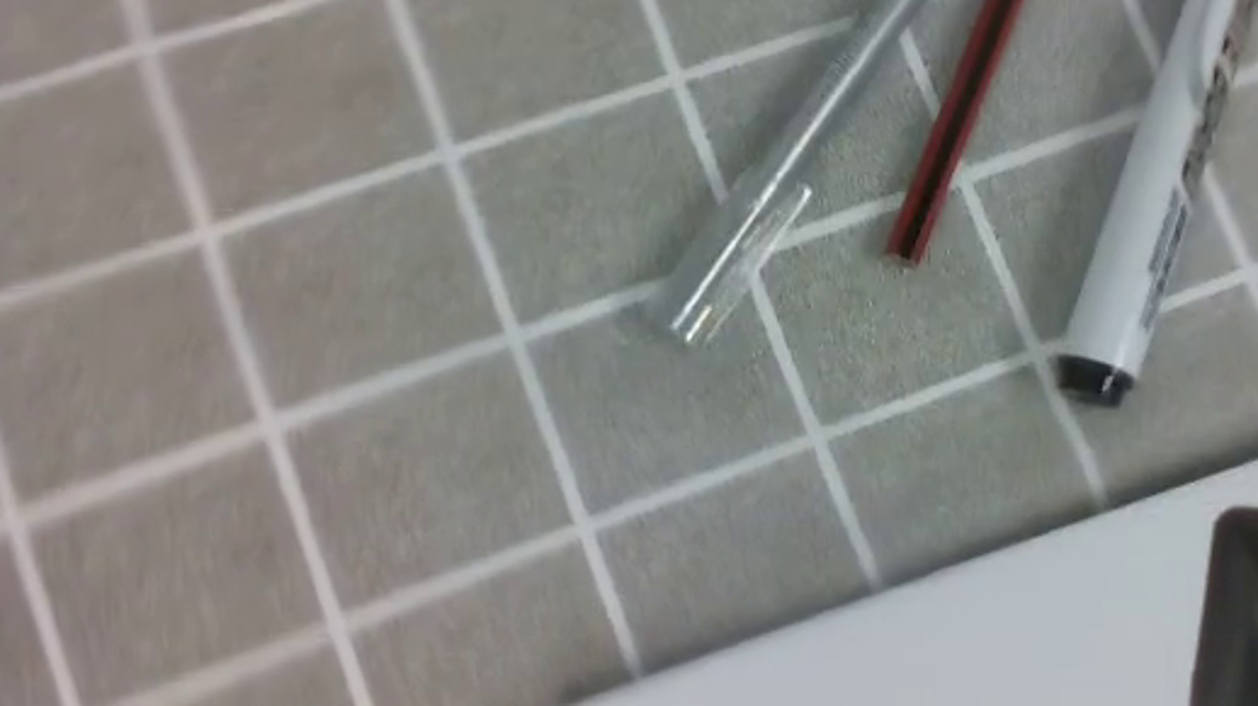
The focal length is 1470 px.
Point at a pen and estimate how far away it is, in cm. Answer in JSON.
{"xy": [1130, 265], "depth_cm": 29.2}
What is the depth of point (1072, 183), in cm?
30.9
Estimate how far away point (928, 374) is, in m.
0.298
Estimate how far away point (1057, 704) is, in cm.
28.3
